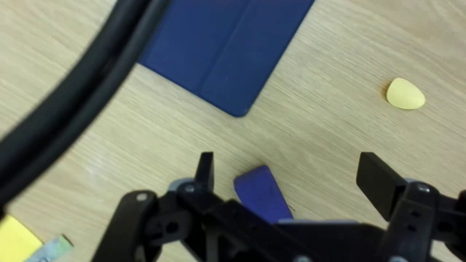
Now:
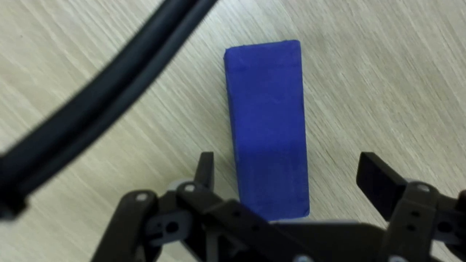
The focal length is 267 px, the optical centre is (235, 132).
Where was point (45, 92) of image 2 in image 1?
hidden
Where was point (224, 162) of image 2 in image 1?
hidden
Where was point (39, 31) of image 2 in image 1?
hidden
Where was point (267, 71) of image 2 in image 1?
[254, 186]
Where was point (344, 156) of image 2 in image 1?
[315, 205]
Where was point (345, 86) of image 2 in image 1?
[300, 170]
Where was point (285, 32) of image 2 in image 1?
[257, 155]
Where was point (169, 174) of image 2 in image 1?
hidden
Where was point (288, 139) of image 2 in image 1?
[277, 214]
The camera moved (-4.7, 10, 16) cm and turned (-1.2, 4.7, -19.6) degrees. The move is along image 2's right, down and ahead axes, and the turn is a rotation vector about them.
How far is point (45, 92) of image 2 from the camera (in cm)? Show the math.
In image 1: hidden, so can't triangulate
Depth by eye ≈ 19.6 cm
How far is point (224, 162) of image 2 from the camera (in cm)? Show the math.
In image 1: hidden, so can't triangulate
Depth by eye ≈ 21.2 cm
